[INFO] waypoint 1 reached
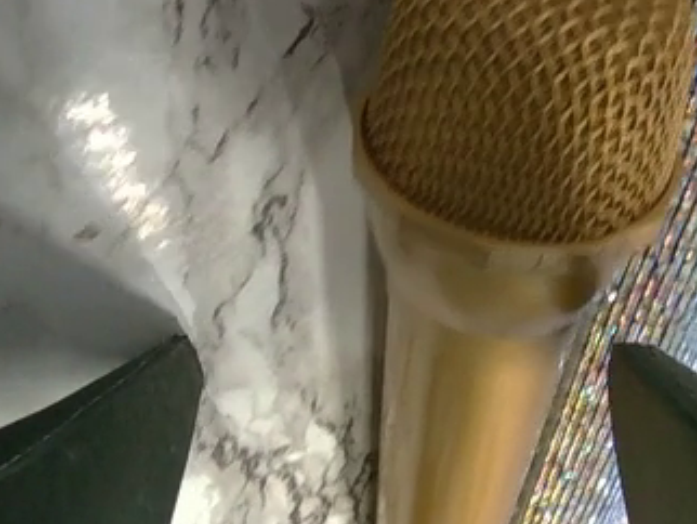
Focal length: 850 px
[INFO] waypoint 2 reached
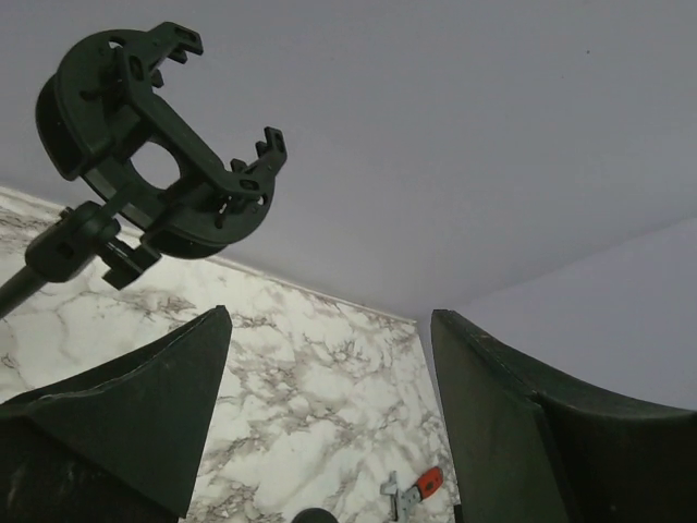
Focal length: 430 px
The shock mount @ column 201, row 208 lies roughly 3.4 inches from the fingertips.
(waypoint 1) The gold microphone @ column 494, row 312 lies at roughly 4.9 inches from the camera.
